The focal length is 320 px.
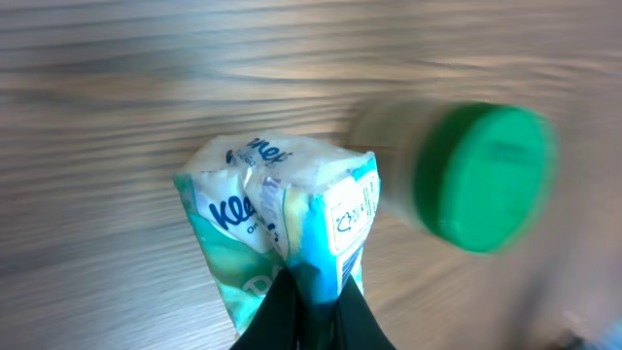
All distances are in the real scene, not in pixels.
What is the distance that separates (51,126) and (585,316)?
63.3 cm

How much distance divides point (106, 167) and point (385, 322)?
22.6 cm

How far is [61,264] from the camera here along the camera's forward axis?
143 millimetres

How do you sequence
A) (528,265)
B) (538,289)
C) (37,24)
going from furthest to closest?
(538,289) > (528,265) > (37,24)

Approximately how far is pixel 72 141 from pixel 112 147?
15 millimetres

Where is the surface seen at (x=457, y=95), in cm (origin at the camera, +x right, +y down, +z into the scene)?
(10.5, -5.8, 22.7)

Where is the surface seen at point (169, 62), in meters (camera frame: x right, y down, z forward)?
(-0.064, -0.051, 0.142)

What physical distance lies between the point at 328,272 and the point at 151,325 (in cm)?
14.7

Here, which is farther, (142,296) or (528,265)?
(528,265)

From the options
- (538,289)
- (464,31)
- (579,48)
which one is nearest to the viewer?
(464,31)

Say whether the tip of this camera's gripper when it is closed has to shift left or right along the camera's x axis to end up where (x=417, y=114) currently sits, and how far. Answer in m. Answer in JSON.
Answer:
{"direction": "right", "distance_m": 0.050}

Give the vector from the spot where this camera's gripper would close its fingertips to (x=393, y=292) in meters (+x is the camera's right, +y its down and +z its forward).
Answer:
(0.065, 0.059, 0.155)

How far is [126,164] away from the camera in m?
0.14

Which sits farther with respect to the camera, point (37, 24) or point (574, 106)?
point (574, 106)

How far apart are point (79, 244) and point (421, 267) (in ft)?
0.76

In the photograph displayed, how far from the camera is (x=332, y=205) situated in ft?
0.21

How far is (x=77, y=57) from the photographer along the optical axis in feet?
0.42

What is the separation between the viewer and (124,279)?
0.515 feet

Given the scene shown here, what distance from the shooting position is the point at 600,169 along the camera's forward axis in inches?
14.02

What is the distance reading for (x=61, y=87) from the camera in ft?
0.42

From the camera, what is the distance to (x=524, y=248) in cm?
32.5

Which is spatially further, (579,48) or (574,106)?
(574,106)

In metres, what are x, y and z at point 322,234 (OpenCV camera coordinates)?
(0.002, 0.012, 0.066)

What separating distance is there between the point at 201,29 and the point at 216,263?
0.11 metres

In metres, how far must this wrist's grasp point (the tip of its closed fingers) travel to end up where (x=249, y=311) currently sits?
0.02

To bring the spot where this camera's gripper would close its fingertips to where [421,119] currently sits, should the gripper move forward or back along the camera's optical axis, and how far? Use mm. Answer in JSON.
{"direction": "forward", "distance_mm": 46}

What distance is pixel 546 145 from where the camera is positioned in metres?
0.14
